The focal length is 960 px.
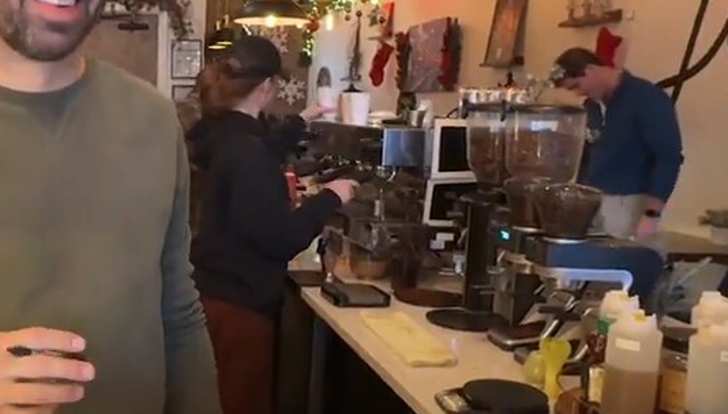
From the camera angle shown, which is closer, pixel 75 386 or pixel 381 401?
pixel 75 386

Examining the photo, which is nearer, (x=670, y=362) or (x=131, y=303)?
(x=131, y=303)

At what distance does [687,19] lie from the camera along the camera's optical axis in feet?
17.3

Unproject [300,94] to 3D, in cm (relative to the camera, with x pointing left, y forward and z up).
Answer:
(84, 1253, 148)

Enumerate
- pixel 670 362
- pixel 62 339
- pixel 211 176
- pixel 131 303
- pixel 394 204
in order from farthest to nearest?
pixel 394 204 → pixel 211 176 → pixel 670 362 → pixel 131 303 → pixel 62 339

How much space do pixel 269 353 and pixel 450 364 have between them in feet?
2.87

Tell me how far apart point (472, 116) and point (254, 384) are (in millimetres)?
1126

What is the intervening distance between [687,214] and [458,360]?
328 centimetres

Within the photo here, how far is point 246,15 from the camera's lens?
683 cm

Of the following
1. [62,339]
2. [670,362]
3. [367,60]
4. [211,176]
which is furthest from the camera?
[367,60]

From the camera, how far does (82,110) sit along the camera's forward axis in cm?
135

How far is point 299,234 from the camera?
9.92 ft

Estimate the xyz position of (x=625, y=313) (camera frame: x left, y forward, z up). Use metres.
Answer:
(-0.50, 1.96, -0.20)

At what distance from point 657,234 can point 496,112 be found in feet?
8.16

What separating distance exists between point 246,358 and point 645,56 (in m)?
3.50

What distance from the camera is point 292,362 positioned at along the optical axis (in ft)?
12.6

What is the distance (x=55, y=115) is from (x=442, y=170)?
2.37m

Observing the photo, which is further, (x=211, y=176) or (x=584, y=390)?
(x=211, y=176)

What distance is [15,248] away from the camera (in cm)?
130

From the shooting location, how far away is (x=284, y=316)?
394 centimetres

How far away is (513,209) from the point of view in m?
2.63

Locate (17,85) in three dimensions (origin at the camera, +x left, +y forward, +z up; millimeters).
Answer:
(494, 1311, 172)

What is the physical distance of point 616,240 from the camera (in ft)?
8.19
